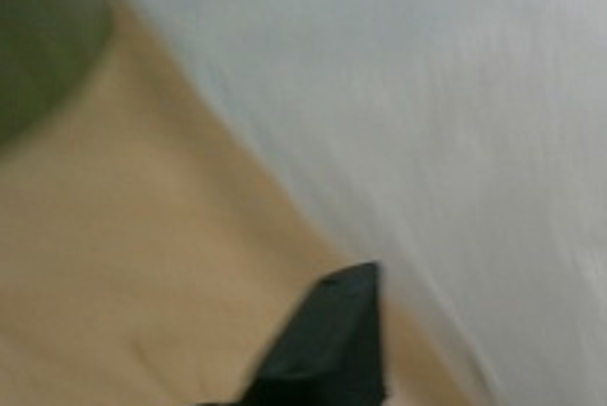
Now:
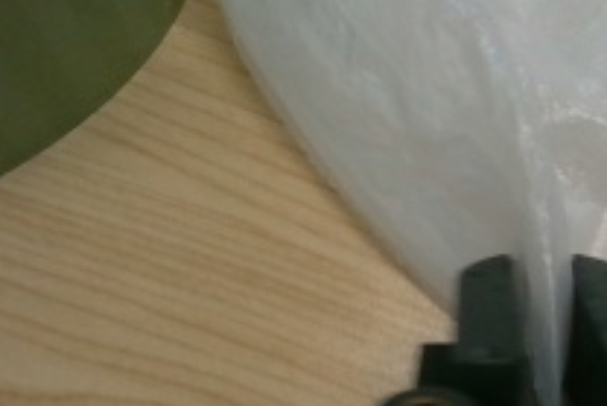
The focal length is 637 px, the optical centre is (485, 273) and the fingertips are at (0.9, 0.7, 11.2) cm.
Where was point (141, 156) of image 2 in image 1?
[78, 166]
